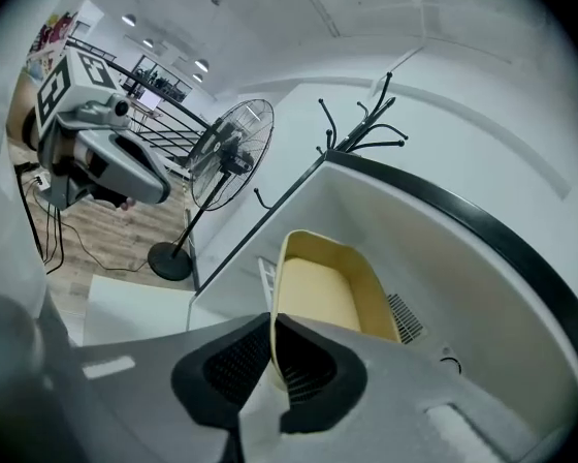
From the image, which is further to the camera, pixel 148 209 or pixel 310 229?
pixel 148 209

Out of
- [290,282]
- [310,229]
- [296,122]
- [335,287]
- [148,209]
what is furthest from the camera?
[148,209]

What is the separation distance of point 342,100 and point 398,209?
3.915ft

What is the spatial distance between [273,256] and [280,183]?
719 mm

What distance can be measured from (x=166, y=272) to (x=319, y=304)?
1.287 meters

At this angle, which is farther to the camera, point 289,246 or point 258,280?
point 258,280

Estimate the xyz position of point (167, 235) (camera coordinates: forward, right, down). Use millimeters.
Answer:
(1273, -1187, 24)

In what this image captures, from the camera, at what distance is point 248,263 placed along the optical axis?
0.927ft

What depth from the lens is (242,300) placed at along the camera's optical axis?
0.329m

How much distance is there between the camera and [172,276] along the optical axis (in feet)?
3.240

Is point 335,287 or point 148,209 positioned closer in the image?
point 335,287

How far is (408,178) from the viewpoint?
0.117 m

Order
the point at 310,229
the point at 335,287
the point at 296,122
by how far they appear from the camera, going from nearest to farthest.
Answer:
the point at 335,287 → the point at 310,229 → the point at 296,122

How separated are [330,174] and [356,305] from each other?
180 millimetres

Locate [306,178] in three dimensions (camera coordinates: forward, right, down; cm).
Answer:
(23.9, 2.7, -8.3)

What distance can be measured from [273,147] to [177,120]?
2.663 metres

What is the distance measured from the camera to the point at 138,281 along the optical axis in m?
0.770

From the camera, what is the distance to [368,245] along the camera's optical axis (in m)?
0.313

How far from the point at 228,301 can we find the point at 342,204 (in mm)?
315

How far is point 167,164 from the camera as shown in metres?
2.079

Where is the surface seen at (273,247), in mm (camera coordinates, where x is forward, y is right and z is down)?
(280, -29, 29)

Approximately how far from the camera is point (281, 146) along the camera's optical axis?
1.052 metres

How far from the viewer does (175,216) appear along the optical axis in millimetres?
1543
